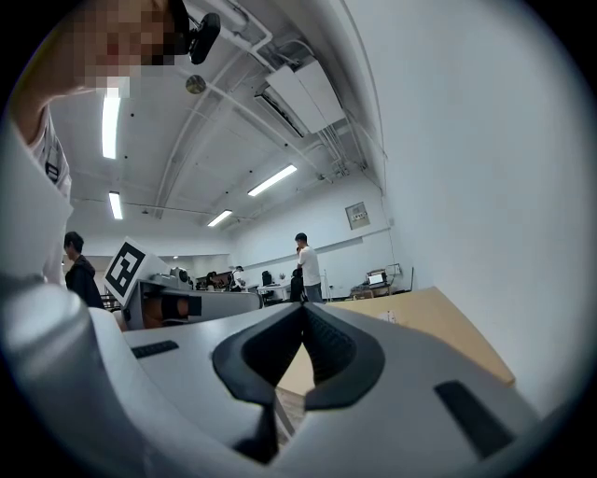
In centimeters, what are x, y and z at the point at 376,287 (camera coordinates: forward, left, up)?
(236.1, -138.4, -93.2)

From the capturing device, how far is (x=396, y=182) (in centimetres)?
126.5

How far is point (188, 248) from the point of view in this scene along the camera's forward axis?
400.8cm

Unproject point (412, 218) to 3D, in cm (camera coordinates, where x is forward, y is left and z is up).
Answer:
(114.1, -106.0, 17.1)

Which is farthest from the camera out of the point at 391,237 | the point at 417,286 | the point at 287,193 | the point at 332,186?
the point at 287,193

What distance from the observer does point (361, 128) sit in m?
1.361

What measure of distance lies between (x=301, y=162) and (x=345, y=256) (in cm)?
230.5

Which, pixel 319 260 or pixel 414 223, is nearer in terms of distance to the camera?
pixel 414 223

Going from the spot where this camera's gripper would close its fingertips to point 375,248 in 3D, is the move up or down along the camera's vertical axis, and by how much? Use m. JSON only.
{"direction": "down", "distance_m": 0.203}

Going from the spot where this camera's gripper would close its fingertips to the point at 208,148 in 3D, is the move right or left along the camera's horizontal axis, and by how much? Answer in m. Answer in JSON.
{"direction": "left", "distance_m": 1.663}

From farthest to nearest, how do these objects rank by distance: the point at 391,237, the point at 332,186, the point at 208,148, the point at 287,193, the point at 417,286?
the point at 287,193
the point at 332,186
the point at 391,237
the point at 208,148
the point at 417,286

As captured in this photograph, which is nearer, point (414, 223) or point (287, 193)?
point (414, 223)

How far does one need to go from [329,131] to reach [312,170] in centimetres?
110.2

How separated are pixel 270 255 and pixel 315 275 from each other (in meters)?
2.363

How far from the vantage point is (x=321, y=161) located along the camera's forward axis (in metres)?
2.793

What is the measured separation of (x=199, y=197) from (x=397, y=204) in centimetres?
442.0

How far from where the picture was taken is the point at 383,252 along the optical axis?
8.922 ft

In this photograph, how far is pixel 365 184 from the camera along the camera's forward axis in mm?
2879

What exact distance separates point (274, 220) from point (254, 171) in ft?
5.501

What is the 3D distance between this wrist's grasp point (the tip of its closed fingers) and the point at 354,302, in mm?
1266

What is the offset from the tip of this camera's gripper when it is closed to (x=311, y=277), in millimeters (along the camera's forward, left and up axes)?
(2123, -159, -610)

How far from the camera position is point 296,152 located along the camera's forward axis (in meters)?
2.485

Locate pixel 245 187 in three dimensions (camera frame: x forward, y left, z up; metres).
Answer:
(3.244, 1.380, 1.227)

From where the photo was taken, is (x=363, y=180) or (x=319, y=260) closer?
(x=363, y=180)

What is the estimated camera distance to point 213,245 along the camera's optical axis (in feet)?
15.518

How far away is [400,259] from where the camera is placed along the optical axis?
2509mm

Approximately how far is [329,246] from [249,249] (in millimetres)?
2911
